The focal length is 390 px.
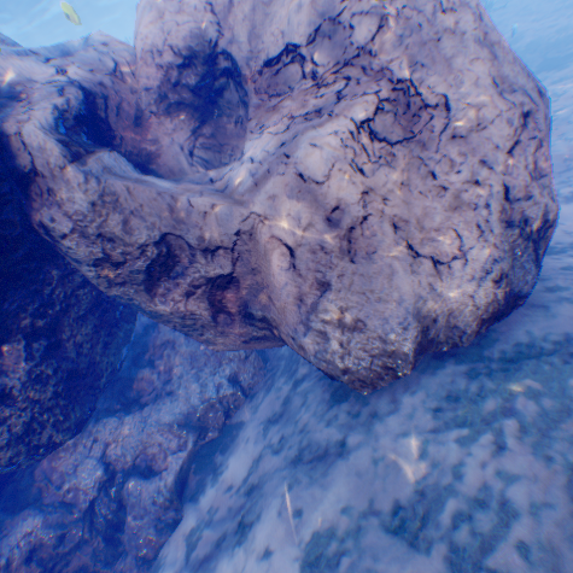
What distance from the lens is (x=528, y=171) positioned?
4371 mm

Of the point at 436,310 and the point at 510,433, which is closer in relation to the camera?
the point at 510,433

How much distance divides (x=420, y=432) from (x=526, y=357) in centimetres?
137

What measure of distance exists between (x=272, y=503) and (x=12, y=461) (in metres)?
3.26

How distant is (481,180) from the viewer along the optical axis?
13.9 feet

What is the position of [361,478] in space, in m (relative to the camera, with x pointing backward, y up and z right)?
(-3.74, -1.78, 0.69)

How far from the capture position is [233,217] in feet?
14.8

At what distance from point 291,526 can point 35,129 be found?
479cm

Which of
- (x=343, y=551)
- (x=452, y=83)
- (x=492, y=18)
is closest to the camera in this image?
(x=343, y=551)

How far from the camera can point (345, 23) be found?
4575 millimetres

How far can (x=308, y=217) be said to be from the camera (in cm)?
431

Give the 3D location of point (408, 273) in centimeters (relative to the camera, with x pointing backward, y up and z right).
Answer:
(-433, 16, 133)

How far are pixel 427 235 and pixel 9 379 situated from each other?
514cm

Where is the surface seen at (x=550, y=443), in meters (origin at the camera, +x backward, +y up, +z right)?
(-3.36, -1.28, 2.16)

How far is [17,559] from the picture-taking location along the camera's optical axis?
5256 millimetres

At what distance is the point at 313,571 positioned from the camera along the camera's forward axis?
337 centimetres

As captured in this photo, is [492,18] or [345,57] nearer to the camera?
[345,57]

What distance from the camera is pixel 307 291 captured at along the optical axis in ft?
14.6

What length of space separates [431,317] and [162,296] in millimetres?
3283

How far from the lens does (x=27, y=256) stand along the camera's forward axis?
14.5 feet

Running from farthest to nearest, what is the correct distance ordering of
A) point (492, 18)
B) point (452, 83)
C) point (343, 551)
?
point (492, 18)
point (452, 83)
point (343, 551)

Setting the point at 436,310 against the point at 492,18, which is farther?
the point at 492,18

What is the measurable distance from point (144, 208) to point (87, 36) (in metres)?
3.59
